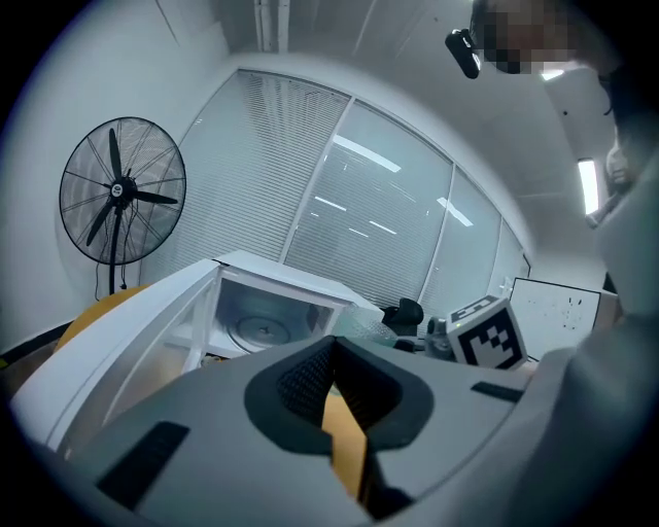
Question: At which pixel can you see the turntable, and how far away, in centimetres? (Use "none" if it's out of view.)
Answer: 256,330, 43.8cm

